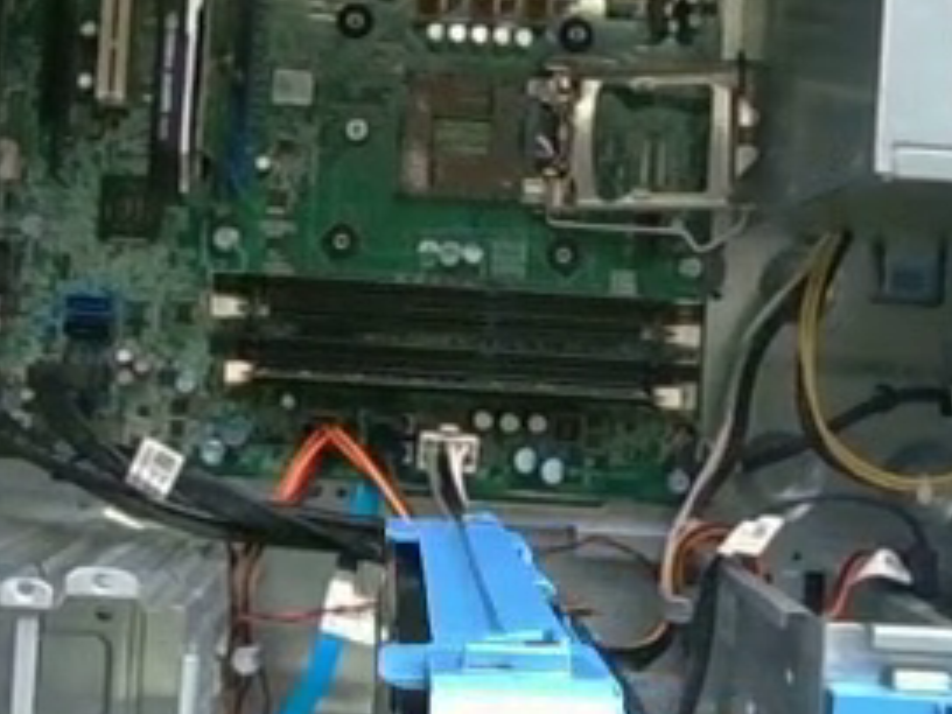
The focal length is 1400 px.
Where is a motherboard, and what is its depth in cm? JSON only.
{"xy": [369, 131], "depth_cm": 46.8}
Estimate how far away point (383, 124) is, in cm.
46.9
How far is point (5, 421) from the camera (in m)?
0.426
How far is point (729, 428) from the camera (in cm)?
46.0
